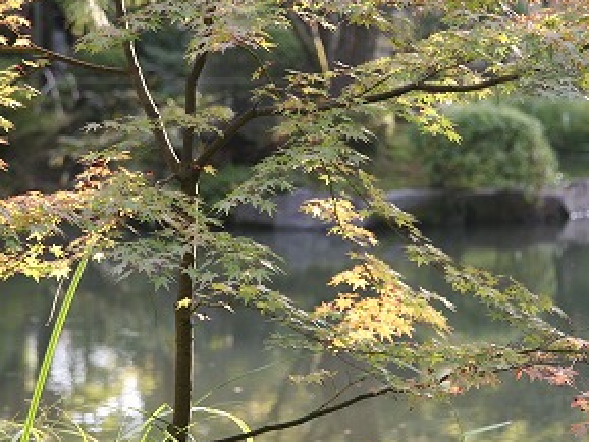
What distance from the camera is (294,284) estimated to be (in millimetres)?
9734

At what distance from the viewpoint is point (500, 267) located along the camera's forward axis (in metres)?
10.2

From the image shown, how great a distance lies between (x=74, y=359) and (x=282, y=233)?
487cm

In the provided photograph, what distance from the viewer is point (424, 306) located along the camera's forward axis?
135 inches

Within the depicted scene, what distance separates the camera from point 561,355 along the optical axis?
129 inches

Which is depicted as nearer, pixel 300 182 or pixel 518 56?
pixel 518 56

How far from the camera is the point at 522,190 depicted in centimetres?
1282

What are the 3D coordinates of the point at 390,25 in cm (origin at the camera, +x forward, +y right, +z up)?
(319, 21, 42)

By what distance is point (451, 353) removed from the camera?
316cm

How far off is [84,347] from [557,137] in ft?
38.6

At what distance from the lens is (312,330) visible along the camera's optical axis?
3.27 metres

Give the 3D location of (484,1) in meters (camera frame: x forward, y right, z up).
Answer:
(3.07, 0.40, 0.46)

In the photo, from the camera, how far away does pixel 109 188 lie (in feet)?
10.2

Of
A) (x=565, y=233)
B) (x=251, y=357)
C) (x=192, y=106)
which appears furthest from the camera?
(x=565, y=233)

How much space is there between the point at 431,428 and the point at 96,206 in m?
3.41

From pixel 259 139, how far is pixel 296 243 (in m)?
1.94

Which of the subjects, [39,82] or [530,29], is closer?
[530,29]

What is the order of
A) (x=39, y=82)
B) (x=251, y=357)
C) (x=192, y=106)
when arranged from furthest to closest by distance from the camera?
1. (x=39, y=82)
2. (x=251, y=357)
3. (x=192, y=106)

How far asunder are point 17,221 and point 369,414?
11.6 feet

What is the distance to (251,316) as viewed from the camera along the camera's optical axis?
8711 mm

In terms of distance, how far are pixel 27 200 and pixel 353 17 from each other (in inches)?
31.1

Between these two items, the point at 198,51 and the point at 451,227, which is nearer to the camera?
the point at 198,51

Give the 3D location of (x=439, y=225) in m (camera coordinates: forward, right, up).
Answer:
(12.63, 1.24, -0.03)
